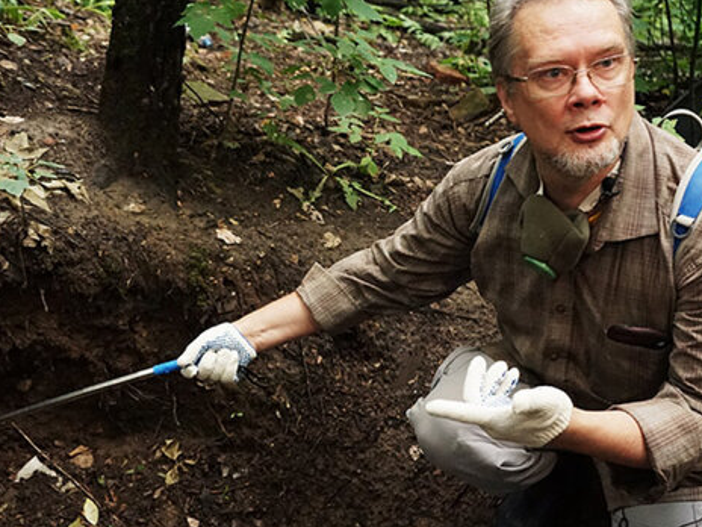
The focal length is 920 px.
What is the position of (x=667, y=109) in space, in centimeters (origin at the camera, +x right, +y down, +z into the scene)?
(151, -73, 452)

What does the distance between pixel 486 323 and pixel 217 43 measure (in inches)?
82.0

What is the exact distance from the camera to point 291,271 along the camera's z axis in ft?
11.1

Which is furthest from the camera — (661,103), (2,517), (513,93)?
(661,103)

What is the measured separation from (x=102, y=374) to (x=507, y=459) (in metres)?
1.50

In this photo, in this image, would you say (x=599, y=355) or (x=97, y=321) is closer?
(x=599, y=355)

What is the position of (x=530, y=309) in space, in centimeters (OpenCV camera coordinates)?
(48, 12, 252)

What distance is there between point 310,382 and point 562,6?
1.62m

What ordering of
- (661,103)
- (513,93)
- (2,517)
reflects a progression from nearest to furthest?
(513,93) < (2,517) < (661,103)

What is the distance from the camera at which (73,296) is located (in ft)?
10.2

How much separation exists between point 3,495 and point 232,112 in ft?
5.86

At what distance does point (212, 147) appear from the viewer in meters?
3.68

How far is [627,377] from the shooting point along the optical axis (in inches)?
94.6

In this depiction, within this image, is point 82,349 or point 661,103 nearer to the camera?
point 82,349

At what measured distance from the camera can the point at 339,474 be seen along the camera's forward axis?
10.5ft

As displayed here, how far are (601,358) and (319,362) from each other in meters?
1.18

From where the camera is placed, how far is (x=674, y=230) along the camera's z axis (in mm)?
2196

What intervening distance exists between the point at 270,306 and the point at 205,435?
85 centimetres

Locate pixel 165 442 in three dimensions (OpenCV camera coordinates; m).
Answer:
(-0.67, 0.64, 3.28)

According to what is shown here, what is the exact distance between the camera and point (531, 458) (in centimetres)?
262

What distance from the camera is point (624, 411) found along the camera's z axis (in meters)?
2.11

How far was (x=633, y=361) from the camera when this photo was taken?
237 centimetres
